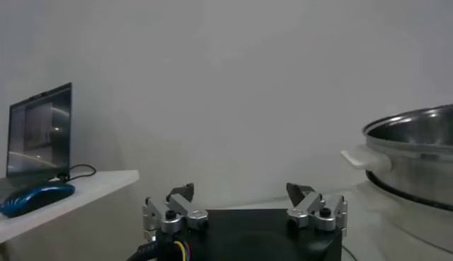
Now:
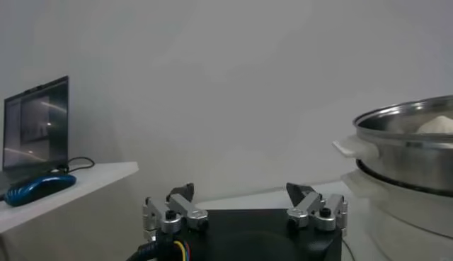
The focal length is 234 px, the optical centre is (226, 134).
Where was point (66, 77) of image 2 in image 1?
[69, 84]
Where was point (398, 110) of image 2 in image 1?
[410, 118]
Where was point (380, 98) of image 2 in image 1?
[389, 105]
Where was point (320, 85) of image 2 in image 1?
[326, 91]
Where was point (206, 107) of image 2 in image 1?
[210, 114]
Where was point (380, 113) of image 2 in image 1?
[391, 120]
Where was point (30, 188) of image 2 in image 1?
[27, 198]
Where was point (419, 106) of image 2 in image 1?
[433, 114]
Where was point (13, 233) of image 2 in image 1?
[16, 241]
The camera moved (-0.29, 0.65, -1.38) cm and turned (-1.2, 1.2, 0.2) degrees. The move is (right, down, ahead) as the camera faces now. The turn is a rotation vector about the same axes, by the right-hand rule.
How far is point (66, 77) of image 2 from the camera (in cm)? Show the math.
In image 1: (69, 84)
Lens distortion: small
With the camera's turn undone = (69, 84) rotated by (1.2, -1.2, -0.2) degrees = (61, 79)
Parallax in x = 61 − 66 = -5 px, too small to triangulate
Estimated depth ≈ 62.0 cm
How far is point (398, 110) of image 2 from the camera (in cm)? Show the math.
In image 1: (410, 118)
Lens distortion: small
With the camera's turn undone = (410, 118) rotated by (1.2, -1.2, -0.2) degrees = (402, 113)
Parallax in x = 402 − 398 = 4 px, too small to triangulate
Estimated depth ≈ 45.0 cm
